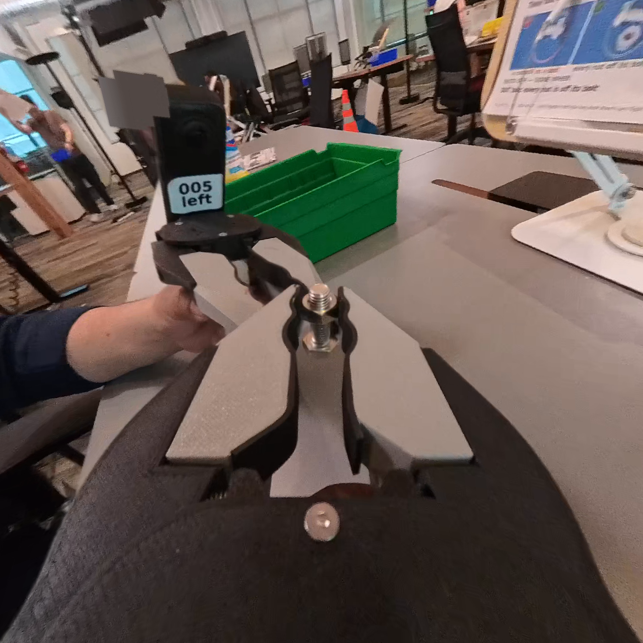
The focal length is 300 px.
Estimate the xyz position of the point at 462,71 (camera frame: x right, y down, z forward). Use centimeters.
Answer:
(105.4, -187.1, 219.3)

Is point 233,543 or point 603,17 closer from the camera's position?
point 233,543

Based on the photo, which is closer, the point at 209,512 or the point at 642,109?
the point at 209,512

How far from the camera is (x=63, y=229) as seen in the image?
4.166 meters

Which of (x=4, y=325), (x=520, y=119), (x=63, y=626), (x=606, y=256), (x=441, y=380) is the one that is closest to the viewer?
(x=63, y=626)

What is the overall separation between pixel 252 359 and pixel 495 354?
23.2 cm

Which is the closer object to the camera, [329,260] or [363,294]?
[363,294]

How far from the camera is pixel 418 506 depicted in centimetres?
5.2

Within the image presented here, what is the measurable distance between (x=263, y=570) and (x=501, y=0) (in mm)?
3762

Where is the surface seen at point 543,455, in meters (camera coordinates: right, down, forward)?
(0.140, 0.084, 0.188)

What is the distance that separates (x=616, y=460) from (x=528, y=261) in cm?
21.5

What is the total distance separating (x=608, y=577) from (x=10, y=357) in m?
0.520

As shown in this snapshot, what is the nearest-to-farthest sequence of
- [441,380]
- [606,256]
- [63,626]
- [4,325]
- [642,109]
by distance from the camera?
[63,626]
[441,380]
[642,109]
[606,256]
[4,325]

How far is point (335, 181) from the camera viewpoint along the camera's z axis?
1.216 ft

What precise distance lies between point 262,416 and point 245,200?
0.528 metres

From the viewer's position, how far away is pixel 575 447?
188 millimetres

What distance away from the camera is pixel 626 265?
0.918 feet

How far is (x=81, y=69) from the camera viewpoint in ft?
16.082

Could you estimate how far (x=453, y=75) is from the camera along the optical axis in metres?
2.300

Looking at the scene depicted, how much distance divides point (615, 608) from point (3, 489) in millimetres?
619

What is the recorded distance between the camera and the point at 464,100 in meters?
2.274

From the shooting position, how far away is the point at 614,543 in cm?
15.3

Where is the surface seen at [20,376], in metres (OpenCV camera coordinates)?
(-0.330, 0.060, 0.326)
